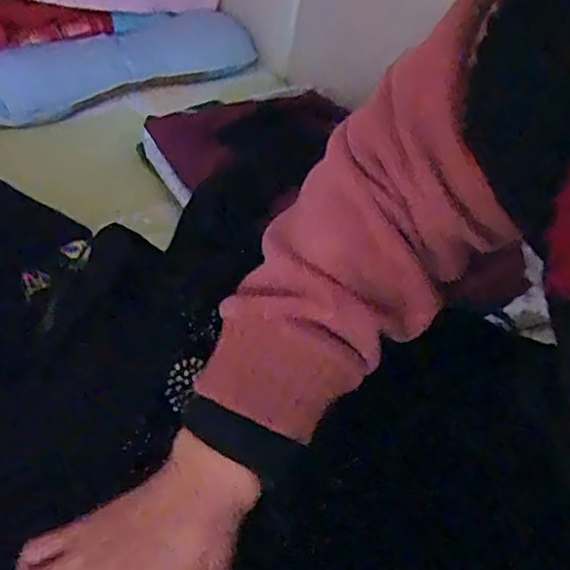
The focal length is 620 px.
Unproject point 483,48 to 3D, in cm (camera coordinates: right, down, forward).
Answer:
(6.9, -8.1, 22.7)

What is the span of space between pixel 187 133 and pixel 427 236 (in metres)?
0.475

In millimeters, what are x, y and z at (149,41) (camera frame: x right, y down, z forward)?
(-203, -359, 964)

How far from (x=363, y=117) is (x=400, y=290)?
8.8cm

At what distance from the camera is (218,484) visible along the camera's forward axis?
0.312 m

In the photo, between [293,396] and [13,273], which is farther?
[13,273]

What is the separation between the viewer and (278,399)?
1.010 feet

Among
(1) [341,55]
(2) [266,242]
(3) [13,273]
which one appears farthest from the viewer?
(1) [341,55]

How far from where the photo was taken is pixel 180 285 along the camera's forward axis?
0.486 metres

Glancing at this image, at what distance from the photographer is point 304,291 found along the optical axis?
1.029 feet

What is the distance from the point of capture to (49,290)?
0.469 m

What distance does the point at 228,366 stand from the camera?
0.322 m

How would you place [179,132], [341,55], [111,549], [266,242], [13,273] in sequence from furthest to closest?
[341,55], [179,132], [13,273], [266,242], [111,549]

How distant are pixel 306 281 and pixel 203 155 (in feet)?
1.439

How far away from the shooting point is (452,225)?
0.322 m

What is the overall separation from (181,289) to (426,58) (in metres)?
0.262

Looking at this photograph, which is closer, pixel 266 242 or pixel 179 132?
pixel 266 242

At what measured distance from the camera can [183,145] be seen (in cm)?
72.7

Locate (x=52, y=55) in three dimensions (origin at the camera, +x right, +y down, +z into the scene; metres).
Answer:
(-0.310, -0.301, 0.852)

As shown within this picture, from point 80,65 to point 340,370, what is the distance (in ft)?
2.322

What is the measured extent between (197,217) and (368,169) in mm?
344

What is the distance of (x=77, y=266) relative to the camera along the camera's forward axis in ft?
1.588
